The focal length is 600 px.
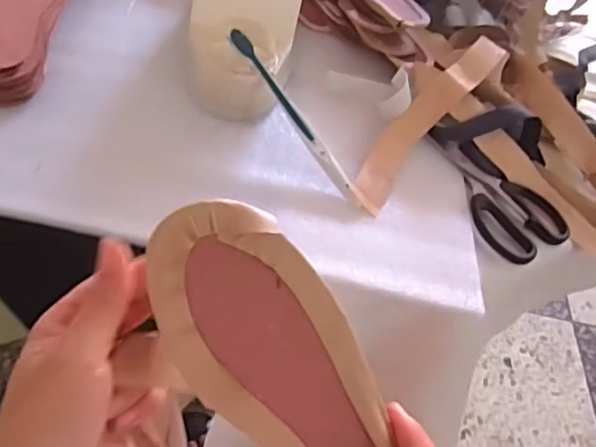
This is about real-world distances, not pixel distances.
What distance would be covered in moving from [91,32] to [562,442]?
110.1 centimetres

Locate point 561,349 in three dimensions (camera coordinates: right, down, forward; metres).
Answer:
(0.545, 0.250, 1.308)

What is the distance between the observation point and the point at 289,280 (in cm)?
28.8

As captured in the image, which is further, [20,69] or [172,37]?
[172,37]

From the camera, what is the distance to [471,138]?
1.841 feet

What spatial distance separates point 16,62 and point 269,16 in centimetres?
21.6

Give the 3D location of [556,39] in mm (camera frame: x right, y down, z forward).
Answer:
(332, -240, 757)

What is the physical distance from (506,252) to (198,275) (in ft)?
1.045

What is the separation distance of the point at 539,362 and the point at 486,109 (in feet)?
2.876

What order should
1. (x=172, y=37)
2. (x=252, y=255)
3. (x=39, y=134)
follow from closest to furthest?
(x=252, y=255) < (x=39, y=134) < (x=172, y=37)

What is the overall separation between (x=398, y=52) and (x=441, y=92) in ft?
0.284

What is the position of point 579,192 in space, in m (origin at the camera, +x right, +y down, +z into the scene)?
(0.259, -0.032, 0.562)

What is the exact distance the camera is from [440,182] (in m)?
0.529

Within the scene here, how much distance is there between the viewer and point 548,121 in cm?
57.4

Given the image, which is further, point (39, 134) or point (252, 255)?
point (39, 134)

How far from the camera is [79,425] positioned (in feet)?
0.911

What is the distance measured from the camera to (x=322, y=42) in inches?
24.32

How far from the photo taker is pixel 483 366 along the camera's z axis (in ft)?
4.106

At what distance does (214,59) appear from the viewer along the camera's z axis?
1.700ft

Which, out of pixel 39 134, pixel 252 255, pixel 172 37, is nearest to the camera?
pixel 252 255

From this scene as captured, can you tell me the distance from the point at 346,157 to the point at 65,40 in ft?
0.894

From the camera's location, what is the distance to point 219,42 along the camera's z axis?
1.705 feet
